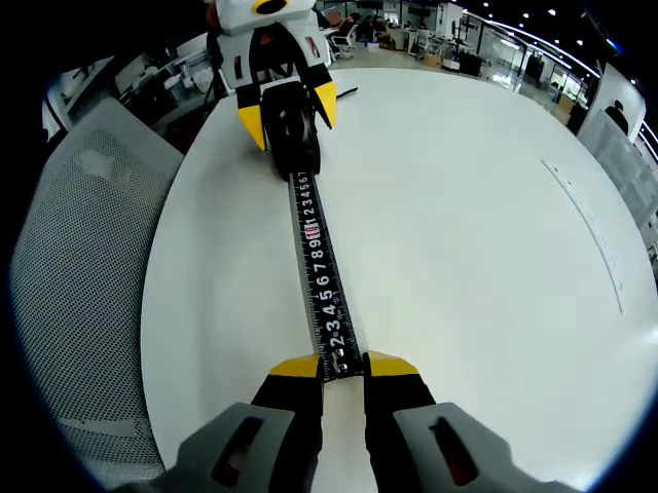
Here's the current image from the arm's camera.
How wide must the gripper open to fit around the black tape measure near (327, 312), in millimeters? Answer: Approx. 24 mm.
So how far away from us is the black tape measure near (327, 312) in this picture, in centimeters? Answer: Approx. 13 cm.
